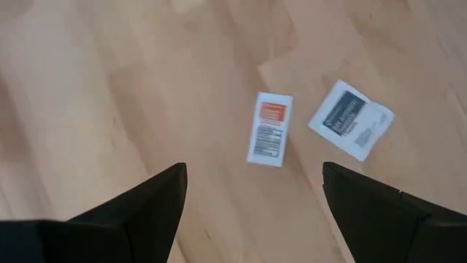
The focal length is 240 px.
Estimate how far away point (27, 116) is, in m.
0.251
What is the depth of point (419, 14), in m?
0.200
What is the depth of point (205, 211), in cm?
22.4
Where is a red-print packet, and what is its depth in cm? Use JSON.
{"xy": [269, 128], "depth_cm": 21.6}
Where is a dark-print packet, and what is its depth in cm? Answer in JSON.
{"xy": [350, 120], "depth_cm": 20.5}
